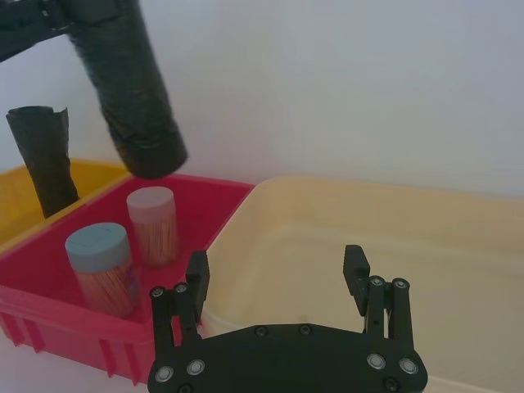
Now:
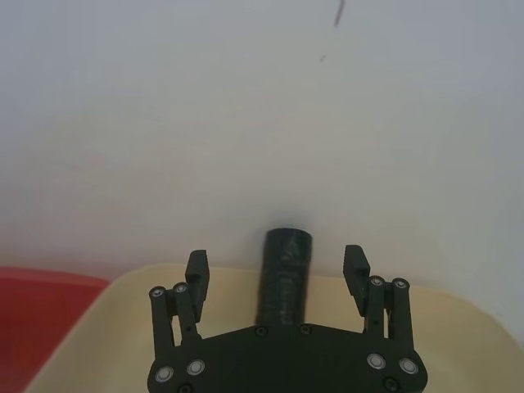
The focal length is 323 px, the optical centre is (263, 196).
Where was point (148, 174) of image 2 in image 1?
[290, 106]
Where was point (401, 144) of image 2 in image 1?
[509, 66]
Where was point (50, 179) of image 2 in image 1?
[215, 114]
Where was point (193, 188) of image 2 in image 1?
[324, 116]
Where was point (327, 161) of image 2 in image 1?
[439, 86]
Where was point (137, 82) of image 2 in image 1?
[291, 31]
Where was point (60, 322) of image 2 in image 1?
[218, 220]
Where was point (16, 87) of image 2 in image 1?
[204, 43]
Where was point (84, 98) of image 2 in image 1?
[250, 47]
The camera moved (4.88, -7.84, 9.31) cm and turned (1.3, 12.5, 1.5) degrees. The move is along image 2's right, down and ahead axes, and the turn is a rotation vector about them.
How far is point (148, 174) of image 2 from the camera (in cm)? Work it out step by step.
Same point in image 1: (290, 106)
Lens distortion: small
Corrected for the turn = (290, 106) rotated by (-1.3, -12.5, -1.5) degrees = (217, 114)
Shift in x = 217 − 148 = 69 px
Pixels from centre = 217 − 263 = -46 px
Depth = (focal length × move right − pixels from centre × move ahead) / shift = (323 × 4.88 − (-46) × 9.31) / 69 = (1576.24 − (-428.26)) / 69 = 2004.5 / 69 = 29.1 cm
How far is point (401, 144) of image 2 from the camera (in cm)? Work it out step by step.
Same point in image 1: (509, 66)
Lens distortion: small
Corrected for the turn = (509, 66) rotated by (-1.3, -12.5, -1.5) degrees = (408, 85)
Shift in y = 85 − 144 = -59 px
Pixels from centre = 85 − 196 = -111 px
Depth = (focal length × move down − pixels from centre × move ahead) / shift = (323 × (-7.84) − (-111) × 9.31) / (-59) = (-2532.32 − (-1033.41)) / (-59) = -1498.91 / (-59) = 25.4 cm
